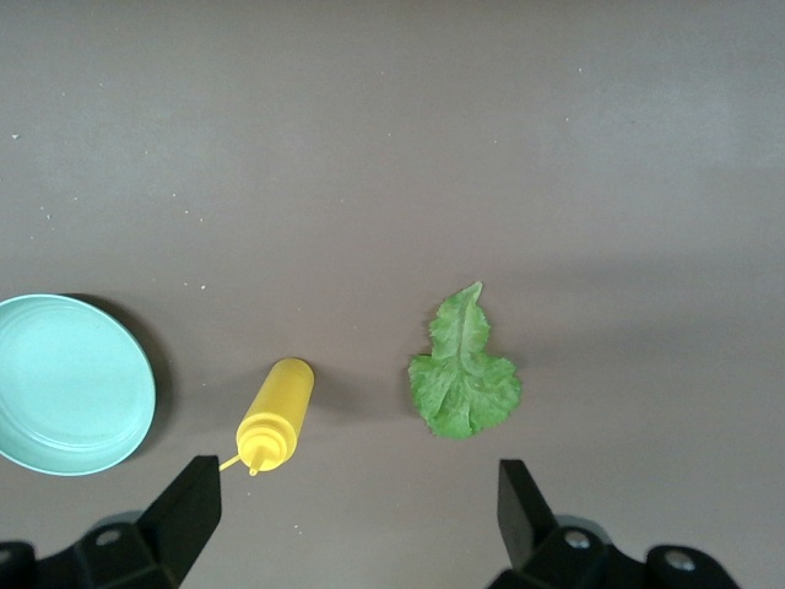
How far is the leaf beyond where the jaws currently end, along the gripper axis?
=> Approximately 331 mm
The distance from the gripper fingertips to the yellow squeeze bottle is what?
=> Approximately 222 mm
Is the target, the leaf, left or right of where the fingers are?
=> Right
